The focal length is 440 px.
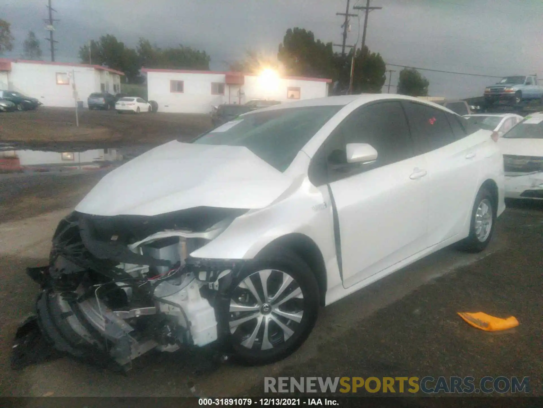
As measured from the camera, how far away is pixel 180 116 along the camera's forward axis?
115 ft

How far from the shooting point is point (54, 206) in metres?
7.09

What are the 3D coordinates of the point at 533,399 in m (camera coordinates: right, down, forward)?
(1.56, 1.16, 2.60)

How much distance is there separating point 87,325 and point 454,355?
2426mm

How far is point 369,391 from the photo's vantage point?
8.87 ft

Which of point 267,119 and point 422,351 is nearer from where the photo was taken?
point 422,351

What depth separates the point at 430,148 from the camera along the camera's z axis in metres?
4.14

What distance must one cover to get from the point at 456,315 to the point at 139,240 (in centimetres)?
261

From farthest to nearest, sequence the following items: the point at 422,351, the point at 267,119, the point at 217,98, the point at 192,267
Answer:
the point at 217,98 > the point at 267,119 > the point at 422,351 > the point at 192,267

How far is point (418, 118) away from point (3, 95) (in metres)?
34.1

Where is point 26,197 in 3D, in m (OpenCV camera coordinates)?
(-4.28, -0.11, 7.66)

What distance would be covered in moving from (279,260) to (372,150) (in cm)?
113

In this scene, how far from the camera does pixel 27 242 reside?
5.40 meters

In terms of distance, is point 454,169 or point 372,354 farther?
point 454,169

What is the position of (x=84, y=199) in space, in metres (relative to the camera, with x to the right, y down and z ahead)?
(-1.39, -0.04, 3.28)

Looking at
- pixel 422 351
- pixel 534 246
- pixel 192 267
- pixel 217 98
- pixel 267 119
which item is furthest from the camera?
pixel 217 98

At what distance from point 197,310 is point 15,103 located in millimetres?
34731

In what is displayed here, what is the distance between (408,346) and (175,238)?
1.82 meters

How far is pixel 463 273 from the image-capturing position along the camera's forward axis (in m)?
4.51

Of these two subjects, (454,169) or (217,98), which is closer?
(454,169)

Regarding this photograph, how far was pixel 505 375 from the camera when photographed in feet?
9.27

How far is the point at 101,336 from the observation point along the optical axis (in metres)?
2.57

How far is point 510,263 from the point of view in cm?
476
